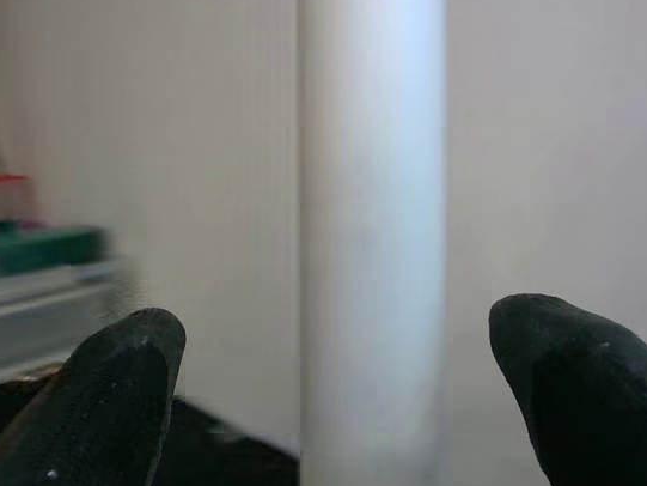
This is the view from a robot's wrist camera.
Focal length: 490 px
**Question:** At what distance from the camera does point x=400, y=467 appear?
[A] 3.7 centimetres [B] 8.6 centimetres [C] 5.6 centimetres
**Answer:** B

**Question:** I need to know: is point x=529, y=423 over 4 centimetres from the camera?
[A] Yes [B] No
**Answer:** A

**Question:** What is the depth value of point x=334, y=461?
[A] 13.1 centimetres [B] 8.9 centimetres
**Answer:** B

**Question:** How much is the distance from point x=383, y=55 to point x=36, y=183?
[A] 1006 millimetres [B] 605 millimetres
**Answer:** A

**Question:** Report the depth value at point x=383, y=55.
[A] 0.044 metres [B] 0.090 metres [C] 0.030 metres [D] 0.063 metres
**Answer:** B

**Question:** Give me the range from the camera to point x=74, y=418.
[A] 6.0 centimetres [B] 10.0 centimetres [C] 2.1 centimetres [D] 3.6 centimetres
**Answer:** A

